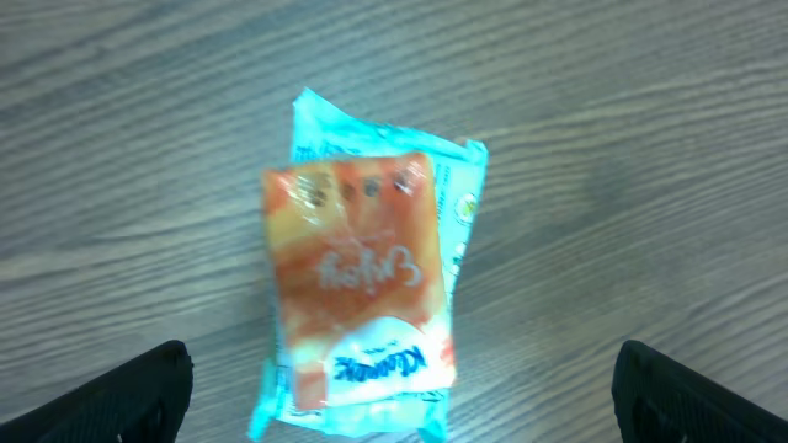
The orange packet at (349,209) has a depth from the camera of 11.6 cm.
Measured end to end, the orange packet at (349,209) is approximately 7.4 cm.
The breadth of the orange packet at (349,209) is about 4.9 cm.
